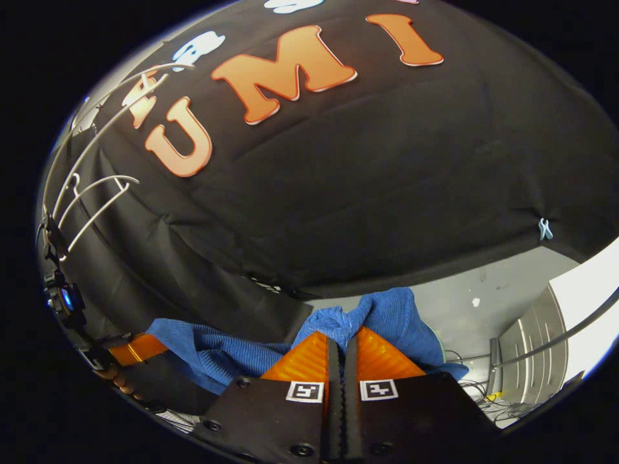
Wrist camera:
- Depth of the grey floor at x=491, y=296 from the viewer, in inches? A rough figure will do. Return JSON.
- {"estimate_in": 23}
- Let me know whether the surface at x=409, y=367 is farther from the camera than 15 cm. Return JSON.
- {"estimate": false}
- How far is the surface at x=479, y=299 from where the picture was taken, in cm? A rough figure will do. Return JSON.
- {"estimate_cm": 61}
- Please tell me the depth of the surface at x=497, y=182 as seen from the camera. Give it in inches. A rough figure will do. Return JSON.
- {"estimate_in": 20}
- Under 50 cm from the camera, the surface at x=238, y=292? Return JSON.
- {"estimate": false}
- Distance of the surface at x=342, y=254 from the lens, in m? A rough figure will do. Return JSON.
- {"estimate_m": 0.85}
